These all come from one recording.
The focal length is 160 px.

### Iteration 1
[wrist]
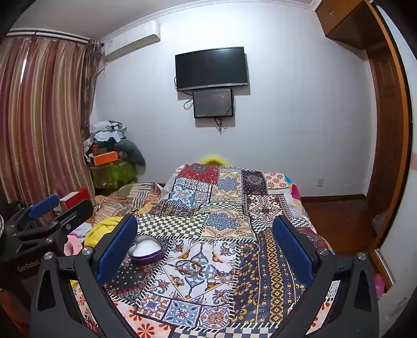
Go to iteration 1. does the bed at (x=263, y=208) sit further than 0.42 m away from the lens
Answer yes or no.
yes
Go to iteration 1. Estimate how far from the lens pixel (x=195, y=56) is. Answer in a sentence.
It's 1.35 m away.

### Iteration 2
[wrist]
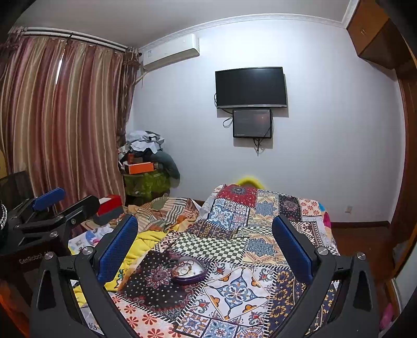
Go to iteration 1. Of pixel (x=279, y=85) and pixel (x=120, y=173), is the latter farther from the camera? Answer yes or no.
yes
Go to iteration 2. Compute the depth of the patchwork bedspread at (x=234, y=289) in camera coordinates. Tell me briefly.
0.36 m or so.
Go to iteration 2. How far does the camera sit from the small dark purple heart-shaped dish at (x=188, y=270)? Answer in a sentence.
That's 0.41 m.
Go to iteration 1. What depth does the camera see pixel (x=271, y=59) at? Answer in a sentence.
That's 1.23 m.
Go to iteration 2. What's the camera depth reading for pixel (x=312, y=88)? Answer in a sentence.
The camera is 1.18 m from pixel (x=312, y=88).
